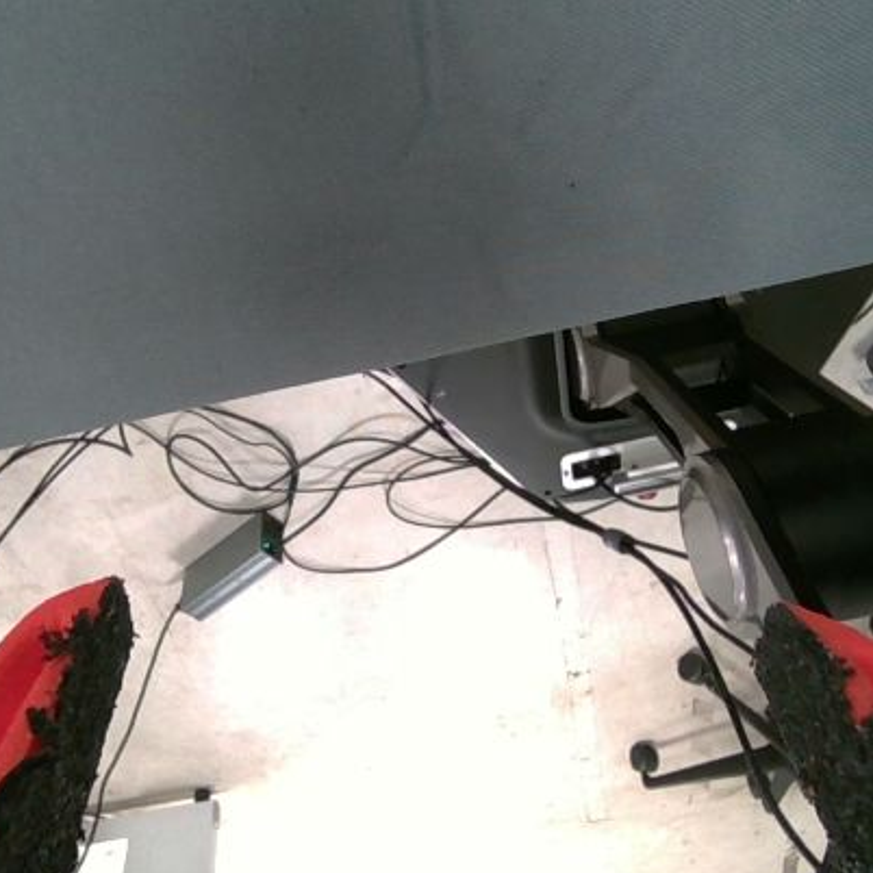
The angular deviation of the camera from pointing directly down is 39°.
